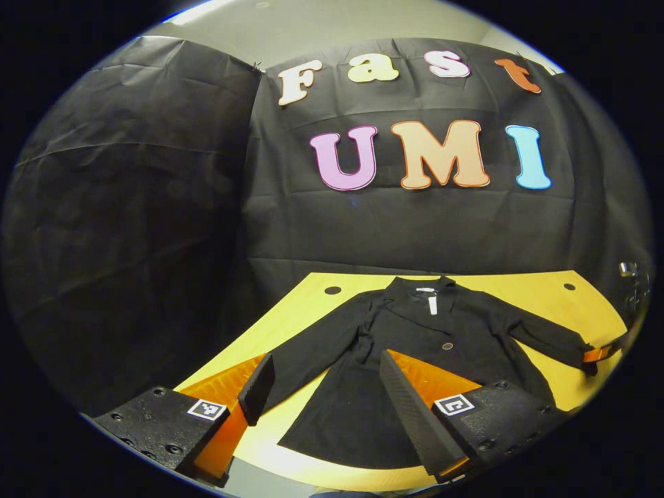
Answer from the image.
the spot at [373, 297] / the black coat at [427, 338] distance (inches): 8.5
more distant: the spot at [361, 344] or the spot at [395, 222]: spot at [395, 222]
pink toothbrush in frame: No.
